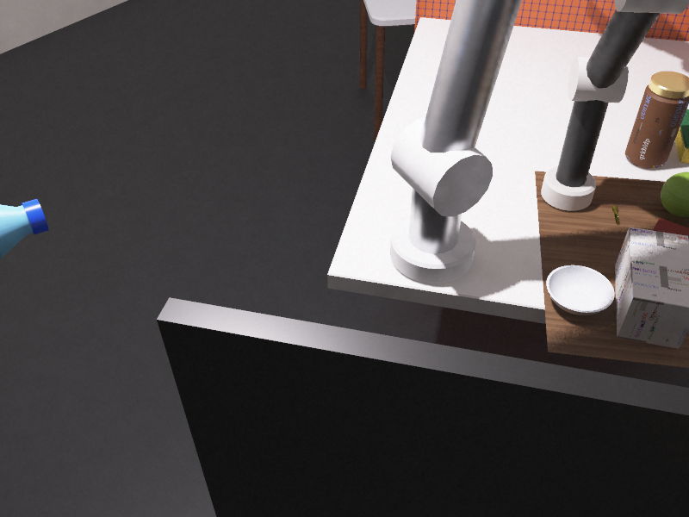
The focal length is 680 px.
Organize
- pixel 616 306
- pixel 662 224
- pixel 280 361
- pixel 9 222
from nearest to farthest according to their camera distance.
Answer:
pixel 280 361 < pixel 9 222 < pixel 616 306 < pixel 662 224

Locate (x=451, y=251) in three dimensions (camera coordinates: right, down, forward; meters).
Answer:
(0.140, -0.010, 0.897)

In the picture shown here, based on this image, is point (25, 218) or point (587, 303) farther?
point (587, 303)

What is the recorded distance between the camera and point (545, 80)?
128.4 cm

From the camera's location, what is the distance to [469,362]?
416mm

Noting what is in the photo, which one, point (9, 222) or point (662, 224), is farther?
point (662, 224)

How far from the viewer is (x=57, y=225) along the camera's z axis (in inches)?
84.13

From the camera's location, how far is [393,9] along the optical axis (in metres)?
2.170

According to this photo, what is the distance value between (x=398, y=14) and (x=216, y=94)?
880 millimetres

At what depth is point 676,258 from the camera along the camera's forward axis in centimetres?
83.0

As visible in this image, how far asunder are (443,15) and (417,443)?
1.204 meters

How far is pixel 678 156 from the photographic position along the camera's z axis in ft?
3.621

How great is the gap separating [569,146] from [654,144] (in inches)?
7.19

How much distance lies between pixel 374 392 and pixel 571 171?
2.126 feet

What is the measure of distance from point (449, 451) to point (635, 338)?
45.3 cm

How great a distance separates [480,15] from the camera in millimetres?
694

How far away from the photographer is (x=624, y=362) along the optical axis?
5.662 feet

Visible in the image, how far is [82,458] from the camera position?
154.8cm

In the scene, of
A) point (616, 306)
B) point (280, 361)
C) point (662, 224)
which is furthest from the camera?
point (662, 224)

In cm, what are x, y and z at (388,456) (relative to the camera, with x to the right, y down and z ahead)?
(3.2, 14.2, 49.2)

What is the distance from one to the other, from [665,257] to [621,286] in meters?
0.062

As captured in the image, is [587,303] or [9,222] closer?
[9,222]

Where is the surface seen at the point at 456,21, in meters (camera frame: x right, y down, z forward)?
(0.117, -0.248, 0.715)
